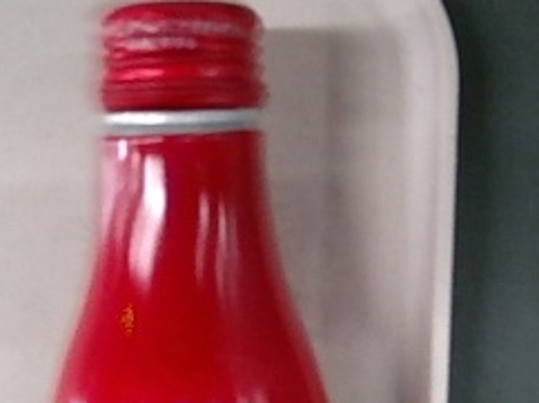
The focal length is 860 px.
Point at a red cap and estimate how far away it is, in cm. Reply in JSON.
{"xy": [177, 52], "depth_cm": 12.9}
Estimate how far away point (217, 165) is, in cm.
13.1
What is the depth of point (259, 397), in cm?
12.7
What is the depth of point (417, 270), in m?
0.175
